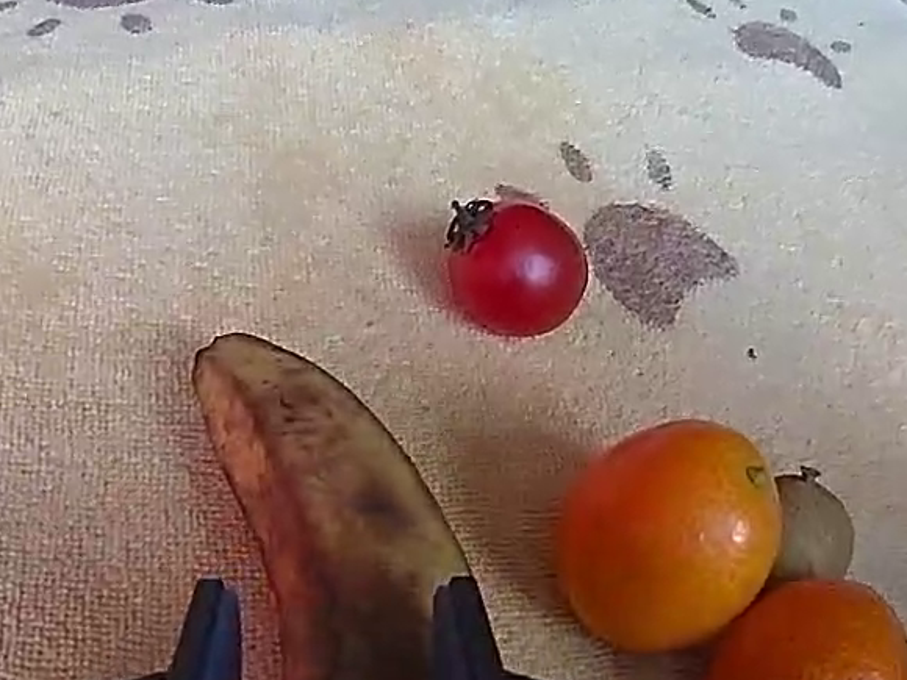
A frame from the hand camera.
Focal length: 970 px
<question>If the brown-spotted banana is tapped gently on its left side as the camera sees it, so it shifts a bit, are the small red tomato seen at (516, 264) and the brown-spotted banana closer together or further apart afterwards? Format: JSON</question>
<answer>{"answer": "closer together"}</answer>
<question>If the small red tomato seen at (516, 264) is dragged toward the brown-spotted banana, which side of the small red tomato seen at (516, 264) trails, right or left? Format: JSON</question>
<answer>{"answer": "right"}</answer>
